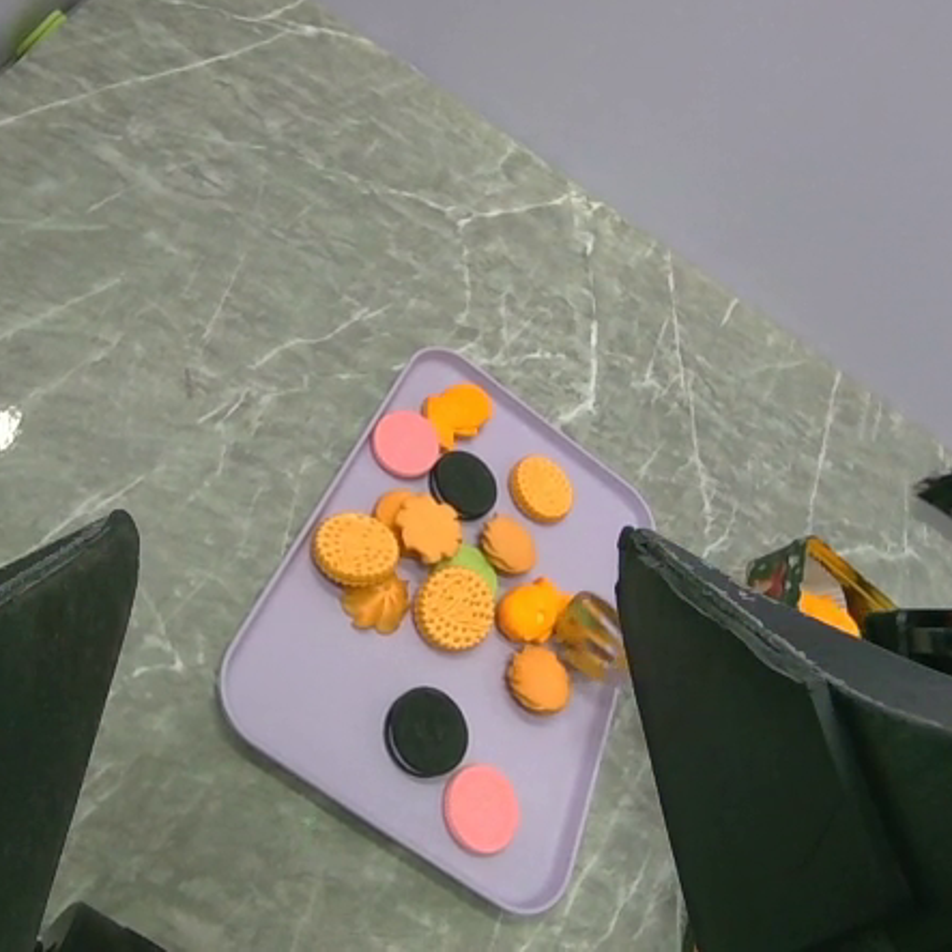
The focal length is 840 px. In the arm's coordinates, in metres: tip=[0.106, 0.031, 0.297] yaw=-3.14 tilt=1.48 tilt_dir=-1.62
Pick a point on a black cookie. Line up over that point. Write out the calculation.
Black cookie: pixel (426, 727)
Where the gripper would land: (62, 802)
Gap right in the picture ~ 0.172 m
Gap up in the picture ~ 0.054 m
Picture right, in the arm's axes = (cos(yaw), sin(yaw)) = (cos(-3.14), sin(-3.14)) = (-1.000, -0.002)
Picture up, in the arm's axes = (-sin(yaw), cos(yaw)) = (0.002, -1.000)
Move = gap right * picture right + gap up * picture up = 0.172 * (-1.000, -0.002) + 0.054 * (0.002, -1.000) = (-0.172, -0.054) m
Goal = tip + move = (0.106, 0.031) + (-0.172, -0.054) = (-0.066, -0.023) m
Distance to move = sqrt((-0.172)**2 + (-0.054)**2) = 0.180 m
Lined up before the move (within 0.02 m)? 0.180 >= 0.02, so no
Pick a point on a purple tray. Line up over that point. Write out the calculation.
Purple tray: pixel (308, 682)
Where the gripper would land: (62, 802)
Gap right in the picture ~ 0.108 m
Gap up in the picture ~ 0.070 m
Picture right, in the arm's axes = (cos(yaw), sin(yaw)) = (cos(-3.14), sin(-3.14)) = (-1.000, -0.002)
Picture up, in the arm's axes = (-sin(yaw), cos(yaw)) = (0.002, -1.000)
Move = gap right * picture right + gap up * picture up = 0.108 * (-1.000, -0.002) + 0.070 * (0.002, -1.000) = (-0.108, -0.070) m
Goal = tip + move = (0.106, 0.031) + (-0.108, -0.070) = (-0.002, -0.039) m
Distance to move = sqrt((-0.108)**2 + (-0.070)**2) = 0.129 m
Lined up before the move (within 0.02 m)? 0.129 >= 0.02, so no
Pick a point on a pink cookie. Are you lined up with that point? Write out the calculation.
Pink cookie: pixel (402, 437)
Where the gripper would land: (62, 802)
Gap right in the picture ~ 0.154 m
Gap up in the picture ~ 0.232 m
Picture right, in the arm's axes = (cos(yaw), sin(yaw)) = (cos(-3.14), sin(-3.14)) = (-1.000, -0.002)
Picture up, in the arm's axes = (-sin(yaw), cos(yaw)) = (0.002, -1.000)
Move = gap right * picture right + gap up * picture up = 0.154 * (-1.000, -0.002) + 0.232 * (0.002, -1.000) = (-0.154, -0.232) m
Goal = tip + move = (0.106, 0.031) + (-0.154, -0.232) = (-0.048, -0.201) m
Distance to move = sqrt((-0.154)**2 + (-0.232)**2) = 0.278 m
Lined up (within 0.02 m)? 0.278 >= 0.02, so no
